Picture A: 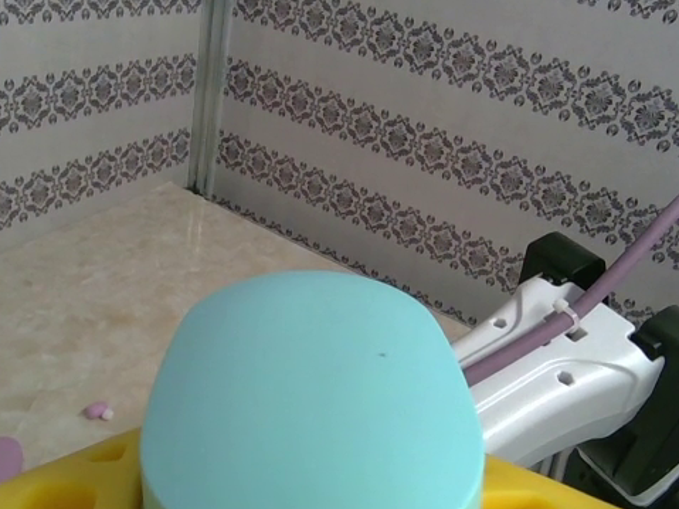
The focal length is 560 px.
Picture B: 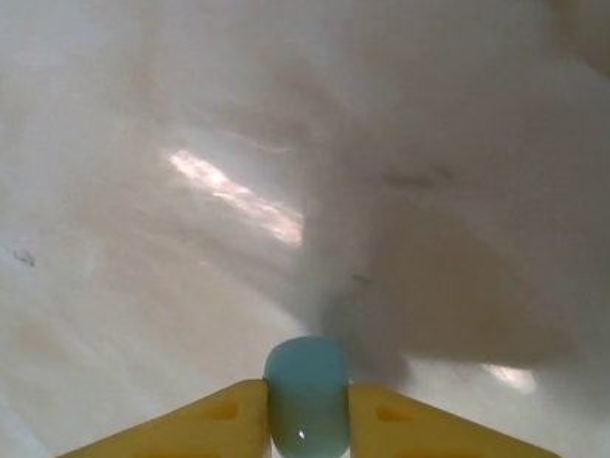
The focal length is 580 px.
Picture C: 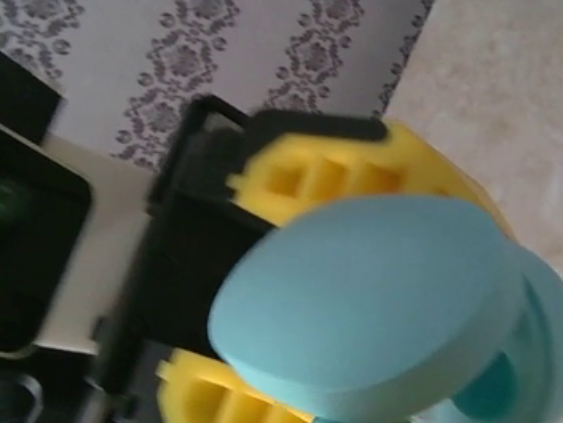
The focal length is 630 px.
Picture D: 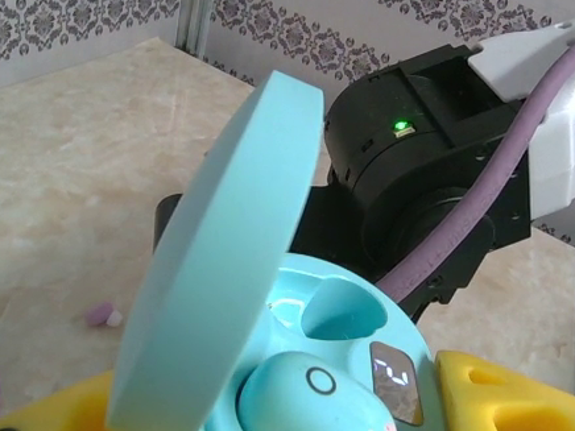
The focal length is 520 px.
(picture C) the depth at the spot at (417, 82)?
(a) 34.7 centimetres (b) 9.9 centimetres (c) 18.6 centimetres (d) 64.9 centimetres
(d)

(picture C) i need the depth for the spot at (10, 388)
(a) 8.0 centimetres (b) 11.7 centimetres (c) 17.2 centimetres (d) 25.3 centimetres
(d)

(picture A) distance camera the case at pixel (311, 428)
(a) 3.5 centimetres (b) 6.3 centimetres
(b)

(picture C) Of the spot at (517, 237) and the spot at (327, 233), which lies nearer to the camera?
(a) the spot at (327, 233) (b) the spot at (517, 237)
(a)

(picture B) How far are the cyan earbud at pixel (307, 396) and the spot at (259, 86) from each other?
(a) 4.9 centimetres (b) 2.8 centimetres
(a)

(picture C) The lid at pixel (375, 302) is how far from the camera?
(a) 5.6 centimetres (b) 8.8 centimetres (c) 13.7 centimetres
(b)

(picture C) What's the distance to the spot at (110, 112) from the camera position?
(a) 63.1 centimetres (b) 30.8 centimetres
(a)

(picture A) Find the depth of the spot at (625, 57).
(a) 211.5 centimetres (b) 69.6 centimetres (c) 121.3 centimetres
(b)

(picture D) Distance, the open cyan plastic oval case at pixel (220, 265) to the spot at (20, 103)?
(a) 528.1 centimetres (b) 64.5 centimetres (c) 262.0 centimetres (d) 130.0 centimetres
(b)

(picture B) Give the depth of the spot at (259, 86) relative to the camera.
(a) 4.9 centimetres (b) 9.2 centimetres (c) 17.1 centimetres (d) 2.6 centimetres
(b)

